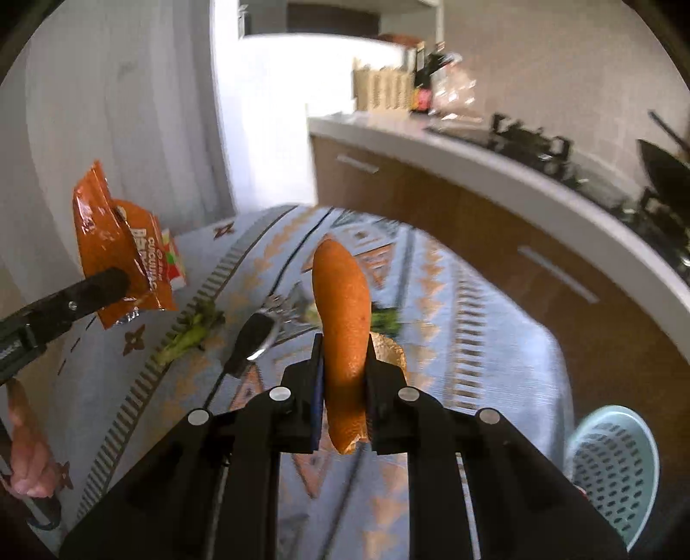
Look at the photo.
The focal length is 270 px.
Q1. What width must the gripper clear to close on the carrot @ x=342, y=318? No need to be exact.
A1. ~2 centimeters.

